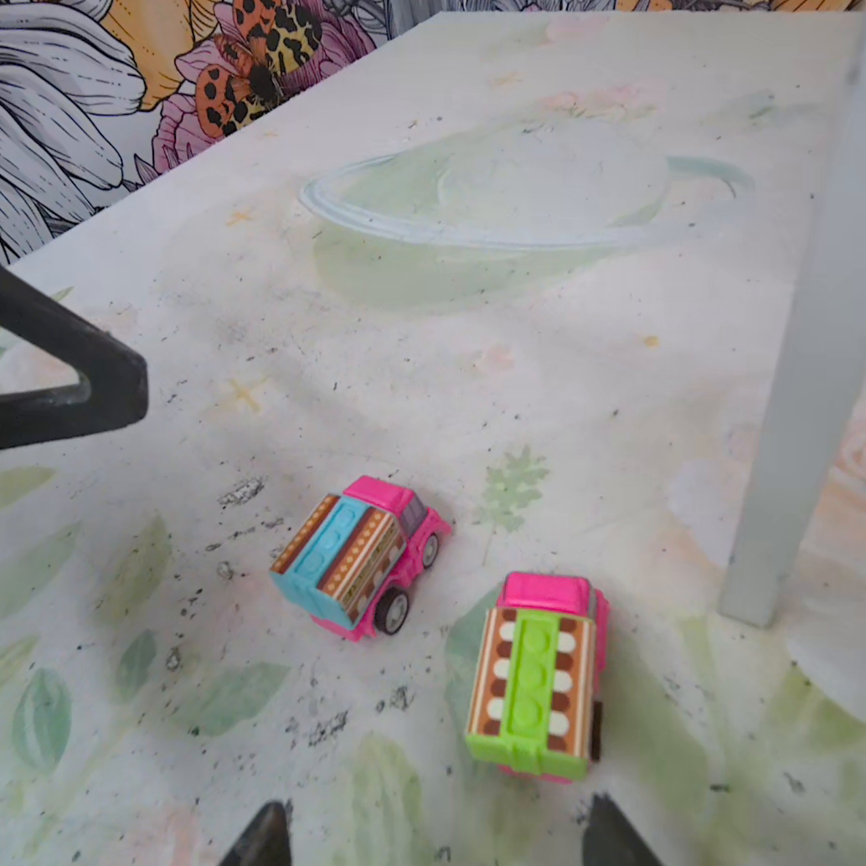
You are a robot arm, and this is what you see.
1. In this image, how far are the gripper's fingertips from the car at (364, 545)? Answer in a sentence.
The gap from the gripper tips to the car at (364, 545) is around 72 mm.
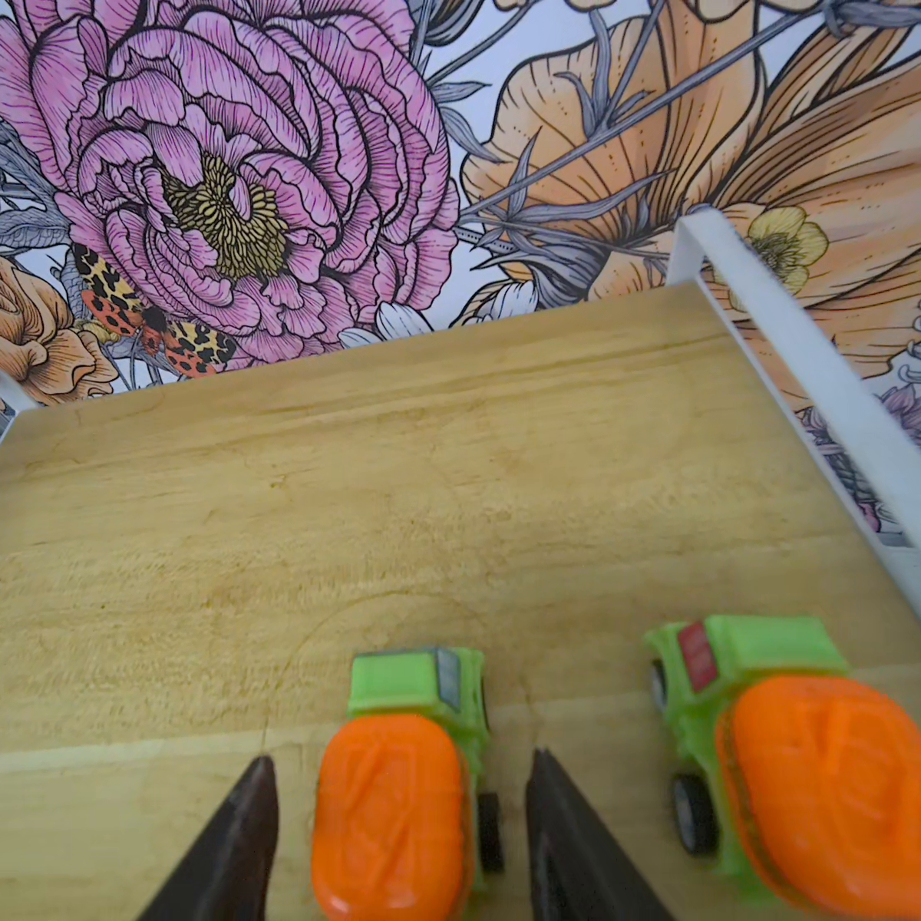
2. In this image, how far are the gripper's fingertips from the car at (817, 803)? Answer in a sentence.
The gap from the gripper tips to the car at (817, 803) is around 63 mm.
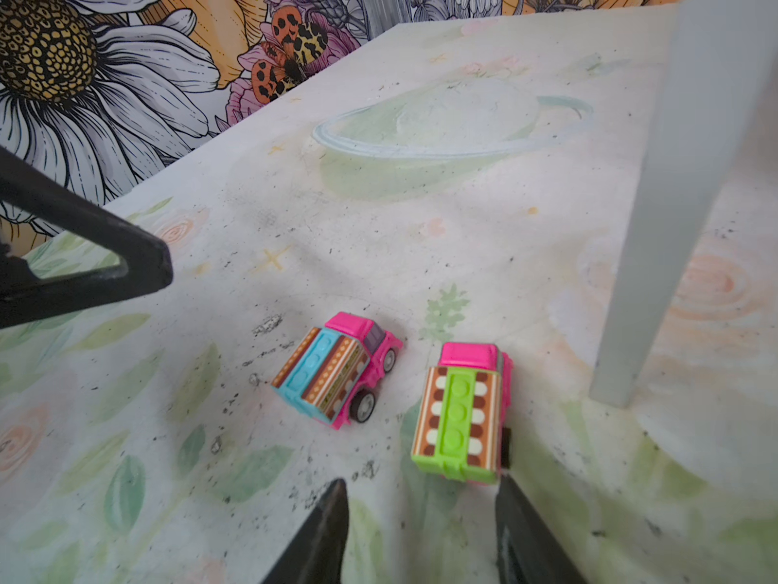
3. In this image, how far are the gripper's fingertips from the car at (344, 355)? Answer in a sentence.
The gap from the gripper tips to the car at (344, 355) is around 53 mm.
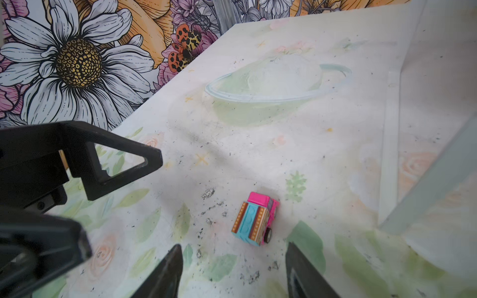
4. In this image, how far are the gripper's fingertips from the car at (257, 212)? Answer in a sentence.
The gap from the gripper tips to the car at (257, 212) is around 56 mm.
